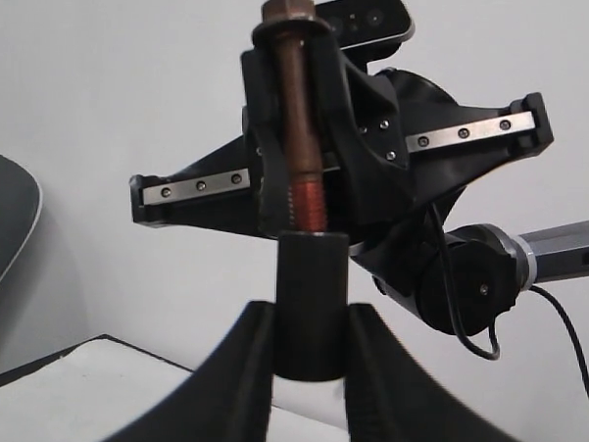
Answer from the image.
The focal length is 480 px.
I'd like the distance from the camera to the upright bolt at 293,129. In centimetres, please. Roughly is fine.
That's 12 centimetres.
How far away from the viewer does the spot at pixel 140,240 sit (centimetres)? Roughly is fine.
Roughly 84 centimetres from the viewpoint.
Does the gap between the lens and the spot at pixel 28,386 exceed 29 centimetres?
Yes.
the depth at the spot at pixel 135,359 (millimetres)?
Estimated at 808 millimetres.
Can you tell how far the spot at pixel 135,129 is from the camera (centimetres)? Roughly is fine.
Its depth is about 81 centimetres.
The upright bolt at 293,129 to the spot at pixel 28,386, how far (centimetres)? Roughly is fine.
My estimate is 67 centimetres.
